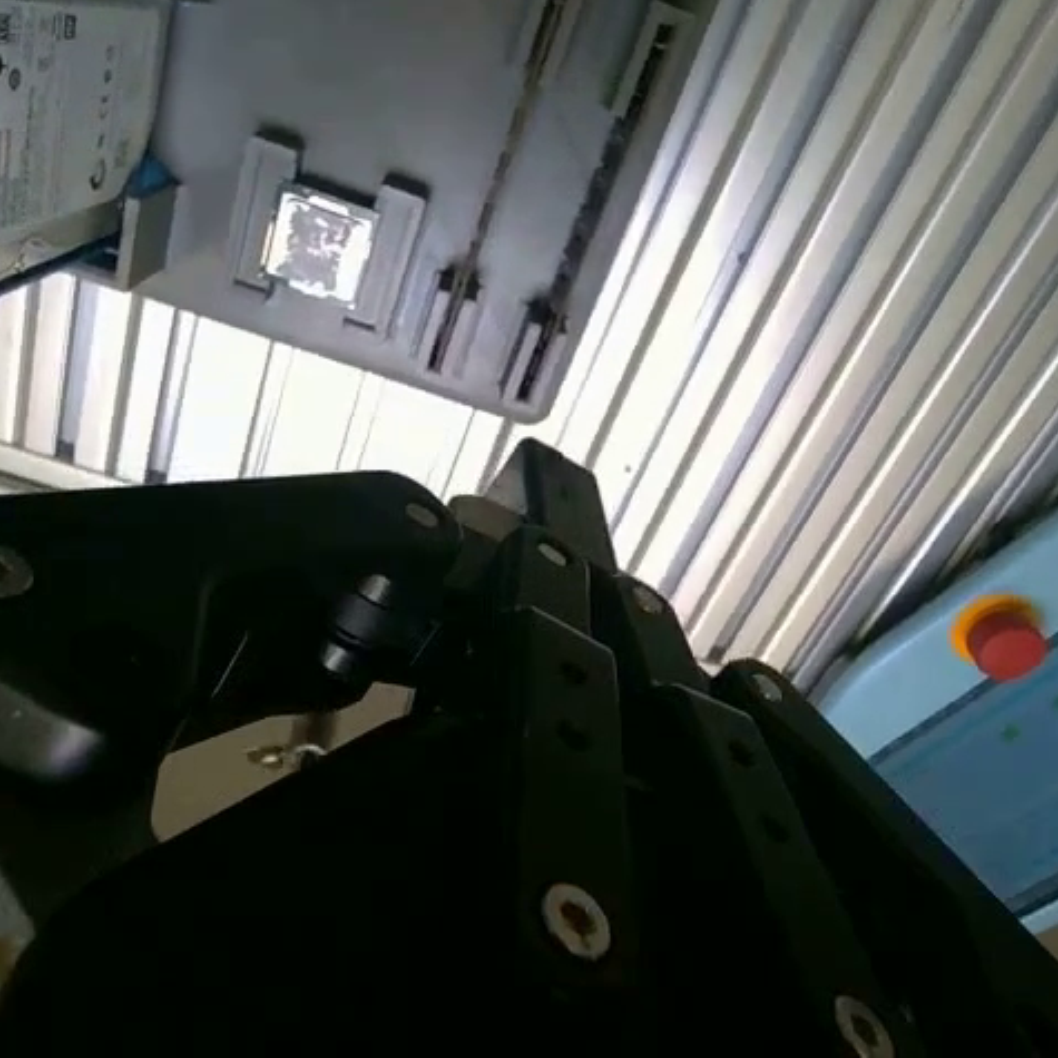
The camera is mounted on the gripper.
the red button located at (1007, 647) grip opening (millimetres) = 27
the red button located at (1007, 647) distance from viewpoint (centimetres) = 36.7
